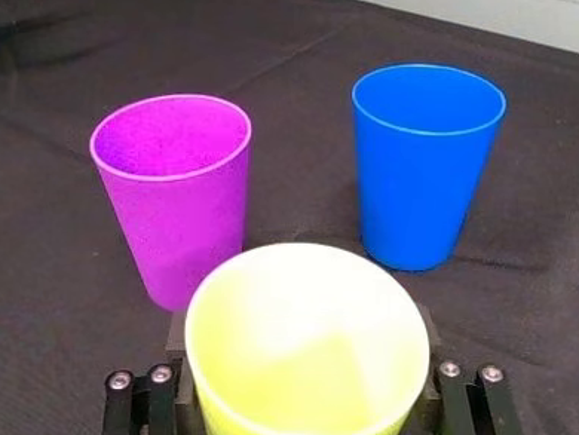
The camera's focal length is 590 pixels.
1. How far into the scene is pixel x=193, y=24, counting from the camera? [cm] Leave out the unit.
53.5
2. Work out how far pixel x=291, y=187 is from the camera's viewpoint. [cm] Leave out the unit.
33.7
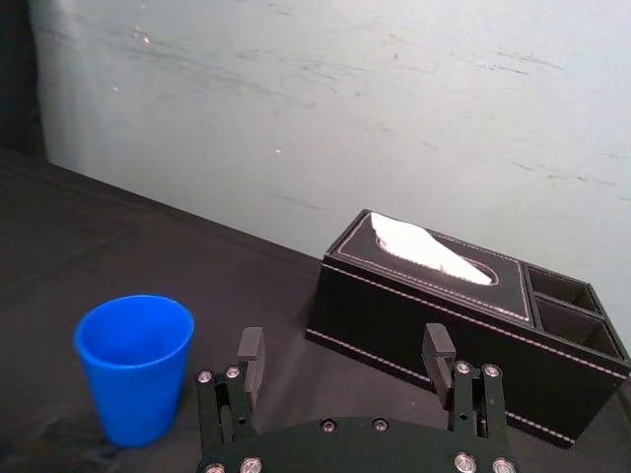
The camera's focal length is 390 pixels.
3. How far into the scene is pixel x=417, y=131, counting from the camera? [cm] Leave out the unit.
64.5
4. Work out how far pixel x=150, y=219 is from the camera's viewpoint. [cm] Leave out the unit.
50.8
